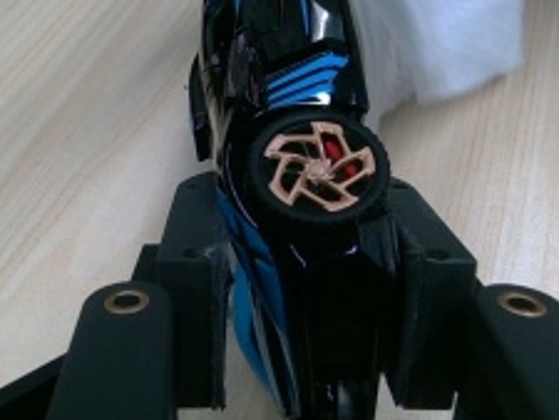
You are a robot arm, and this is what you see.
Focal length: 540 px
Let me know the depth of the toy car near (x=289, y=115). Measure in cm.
around 8.7 centimeters
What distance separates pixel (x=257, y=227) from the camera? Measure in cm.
around 8.2 centimeters
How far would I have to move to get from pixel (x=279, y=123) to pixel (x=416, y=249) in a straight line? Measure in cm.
around 2.9 centimeters
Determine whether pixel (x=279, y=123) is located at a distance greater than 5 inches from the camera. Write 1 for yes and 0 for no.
0
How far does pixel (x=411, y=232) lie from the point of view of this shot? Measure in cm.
around 8.1 centimeters
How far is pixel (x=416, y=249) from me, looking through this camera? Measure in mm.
around 77 millimeters
